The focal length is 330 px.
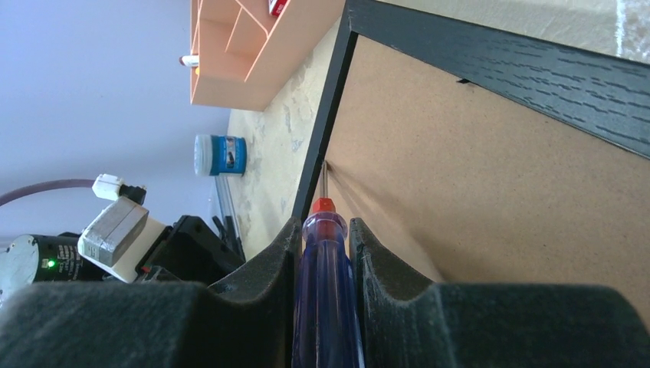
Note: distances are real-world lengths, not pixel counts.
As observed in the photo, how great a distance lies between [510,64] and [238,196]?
497 mm

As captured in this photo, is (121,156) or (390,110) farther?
(121,156)

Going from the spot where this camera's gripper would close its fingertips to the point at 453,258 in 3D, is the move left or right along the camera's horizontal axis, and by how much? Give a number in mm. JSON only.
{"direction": "right", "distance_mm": 56}

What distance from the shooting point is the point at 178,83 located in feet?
1.966

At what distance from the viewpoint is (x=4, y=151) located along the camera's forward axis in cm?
56.8

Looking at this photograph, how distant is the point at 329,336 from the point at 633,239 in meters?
0.088

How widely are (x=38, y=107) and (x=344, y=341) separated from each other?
27.06 inches

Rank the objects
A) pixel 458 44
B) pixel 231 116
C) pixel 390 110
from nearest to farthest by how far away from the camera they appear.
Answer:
pixel 458 44, pixel 390 110, pixel 231 116

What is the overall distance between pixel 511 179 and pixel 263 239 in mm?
350

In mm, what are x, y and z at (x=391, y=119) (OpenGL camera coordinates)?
(34, 40, -191)

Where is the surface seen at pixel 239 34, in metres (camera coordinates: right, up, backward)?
(-0.088, 0.148, -0.317)

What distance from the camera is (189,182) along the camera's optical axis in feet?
2.447

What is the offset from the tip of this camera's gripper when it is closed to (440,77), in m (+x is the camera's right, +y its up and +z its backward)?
(0.054, 0.069, -0.009)

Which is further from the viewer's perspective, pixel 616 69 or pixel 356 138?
pixel 356 138

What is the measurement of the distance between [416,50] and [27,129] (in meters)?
0.683

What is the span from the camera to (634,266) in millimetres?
90

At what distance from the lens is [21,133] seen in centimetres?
55.9

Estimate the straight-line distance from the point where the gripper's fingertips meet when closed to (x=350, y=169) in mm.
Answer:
86

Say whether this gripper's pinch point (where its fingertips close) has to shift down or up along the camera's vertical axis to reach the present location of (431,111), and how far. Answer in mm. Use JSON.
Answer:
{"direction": "up", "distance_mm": 53}

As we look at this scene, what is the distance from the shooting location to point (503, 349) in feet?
0.100

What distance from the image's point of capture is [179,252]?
0.301 meters

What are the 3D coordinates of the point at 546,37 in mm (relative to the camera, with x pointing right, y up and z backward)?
(77, 55, -118)

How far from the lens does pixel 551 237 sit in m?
0.109

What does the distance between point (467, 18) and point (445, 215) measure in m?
0.089

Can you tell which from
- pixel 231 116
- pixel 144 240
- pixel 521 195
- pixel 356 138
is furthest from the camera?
pixel 231 116

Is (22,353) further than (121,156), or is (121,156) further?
(121,156)

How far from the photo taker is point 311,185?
0.280 meters
